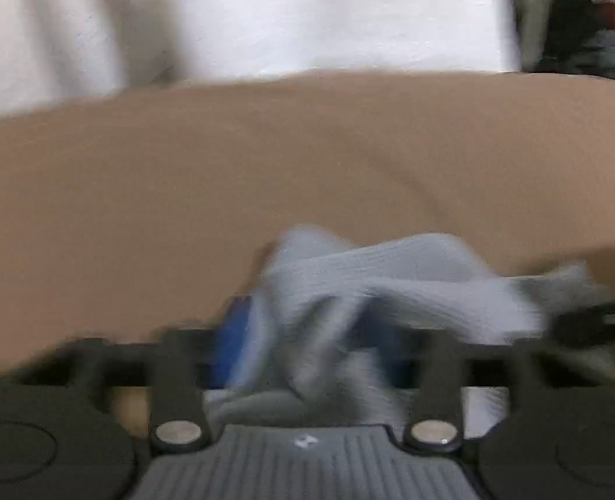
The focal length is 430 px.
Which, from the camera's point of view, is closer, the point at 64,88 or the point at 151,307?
the point at 151,307

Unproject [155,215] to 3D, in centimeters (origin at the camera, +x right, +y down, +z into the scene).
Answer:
(-9.7, -2.1, 26.7)

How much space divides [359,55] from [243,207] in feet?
1.109

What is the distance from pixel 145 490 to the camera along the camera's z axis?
0.053 meters

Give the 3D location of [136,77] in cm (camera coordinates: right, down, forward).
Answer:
(-23.1, -23.0, 52.6)

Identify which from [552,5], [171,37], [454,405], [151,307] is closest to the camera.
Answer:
[454,405]

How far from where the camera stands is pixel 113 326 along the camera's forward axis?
21.5cm

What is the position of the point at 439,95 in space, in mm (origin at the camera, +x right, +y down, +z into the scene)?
(115, -132, 351)

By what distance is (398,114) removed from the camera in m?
0.331

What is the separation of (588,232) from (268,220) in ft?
0.695

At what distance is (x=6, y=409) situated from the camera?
6.1 centimetres

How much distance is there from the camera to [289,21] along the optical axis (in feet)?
1.510

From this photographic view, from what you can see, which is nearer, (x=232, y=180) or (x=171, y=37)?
(x=232, y=180)

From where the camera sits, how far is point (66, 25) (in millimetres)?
476

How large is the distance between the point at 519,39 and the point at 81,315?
0.830m

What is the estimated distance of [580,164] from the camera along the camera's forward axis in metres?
0.293

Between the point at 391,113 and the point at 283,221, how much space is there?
0.467ft

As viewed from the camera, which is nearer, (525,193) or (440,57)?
(525,193)

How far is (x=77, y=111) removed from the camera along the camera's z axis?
1.156 ft

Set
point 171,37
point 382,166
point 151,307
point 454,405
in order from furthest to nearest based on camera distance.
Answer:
1. point 171,37
2. point 382,166
3. point 151,307
4. point 454,405

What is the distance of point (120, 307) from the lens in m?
0.223

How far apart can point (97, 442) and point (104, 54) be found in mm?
590

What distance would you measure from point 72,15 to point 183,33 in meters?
0.202
